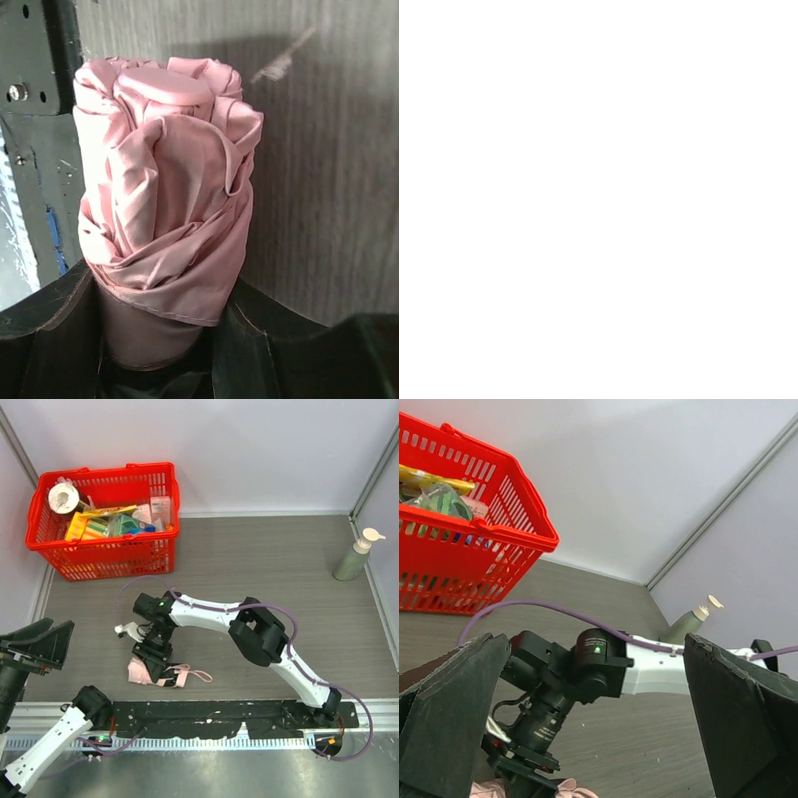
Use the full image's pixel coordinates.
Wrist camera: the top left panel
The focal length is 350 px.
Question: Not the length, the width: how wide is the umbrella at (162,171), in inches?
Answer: 1.8 inches

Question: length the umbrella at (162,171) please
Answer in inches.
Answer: 3.5 inches

